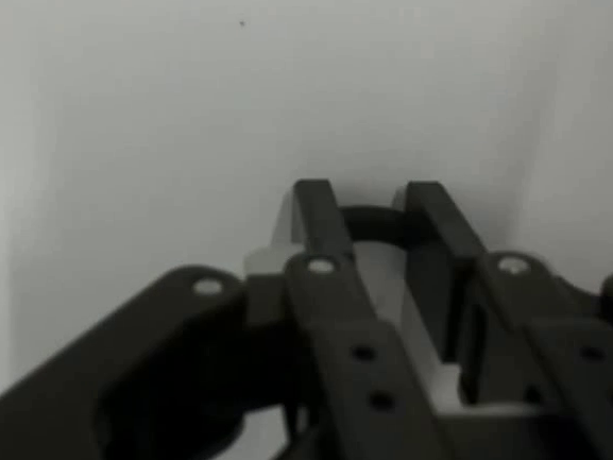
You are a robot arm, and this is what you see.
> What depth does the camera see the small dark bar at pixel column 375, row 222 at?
166mm
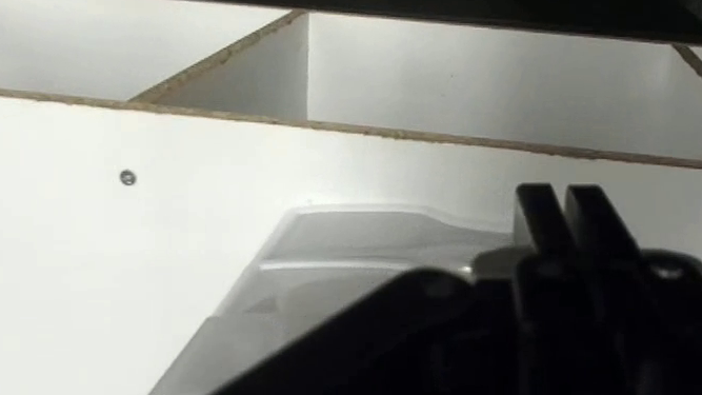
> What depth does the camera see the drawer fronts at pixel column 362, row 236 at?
320mm
